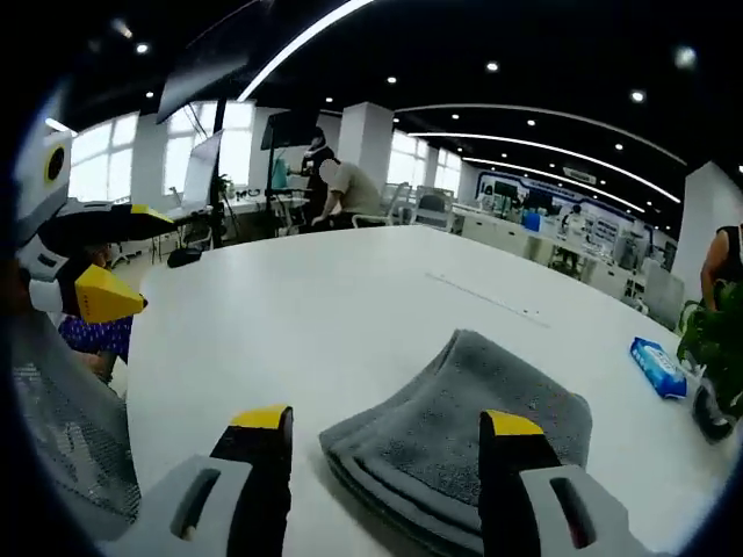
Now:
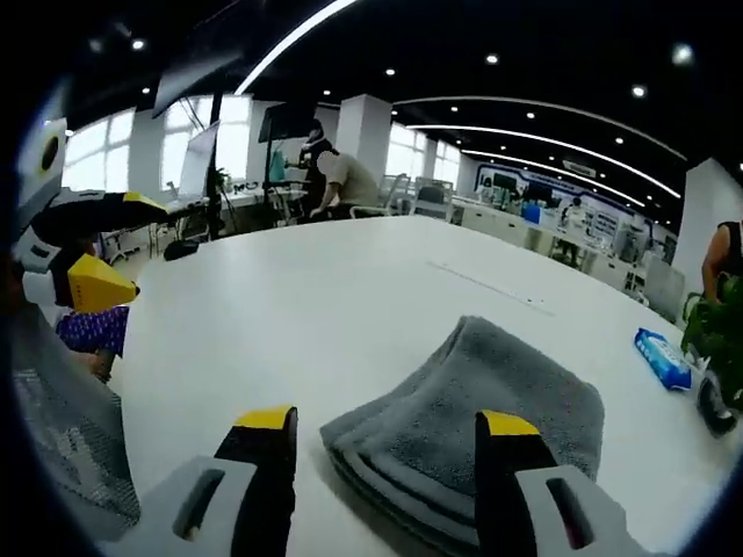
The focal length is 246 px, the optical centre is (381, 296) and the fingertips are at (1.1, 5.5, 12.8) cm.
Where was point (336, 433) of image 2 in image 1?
[333, 438]
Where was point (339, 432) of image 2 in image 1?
[337, 437]
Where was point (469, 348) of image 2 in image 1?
[461, 361]
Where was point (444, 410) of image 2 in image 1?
[434, 418]
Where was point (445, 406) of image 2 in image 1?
[435, 415]
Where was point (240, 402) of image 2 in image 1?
[238, 404]
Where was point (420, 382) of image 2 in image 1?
[414, 392]
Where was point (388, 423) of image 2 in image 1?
[382, 430]
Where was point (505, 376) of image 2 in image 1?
[495, 388]
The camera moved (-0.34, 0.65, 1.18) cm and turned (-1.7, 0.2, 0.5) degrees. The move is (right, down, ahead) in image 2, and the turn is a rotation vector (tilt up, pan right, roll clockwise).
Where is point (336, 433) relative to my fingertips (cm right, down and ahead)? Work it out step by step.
In image 1: (333, 438)
Lens distortion: too large to triangulate
Depth ≈ 14.0 cm
Right of the camera ≈ -3.0 cm
Down from the camera ≈ 8.9 cm
From the fingertips = (right, down, depth) - fingertips = (-3.0, 8.9, 14.0) - (1.1, 5.5, 12.8) = (-4.1, 3.4, 1.2) cm
Between the fingers? no
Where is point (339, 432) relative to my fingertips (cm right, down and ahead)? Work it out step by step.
In image 1: (337, 437)
Lens distortion: too large to triangulate
Depth ≈ 14.1 cm
Right of the camera ≈ -2.7 cm
Down from the camera ≈ 8.9 cm
From the fingertips = (right, down, depth) - fingertips = (-2.7, 8.9, 14.1) - (1.1, 5.5, 12.8) = (-3.8, 3.4, 1.3) cm
Between the fingers? no
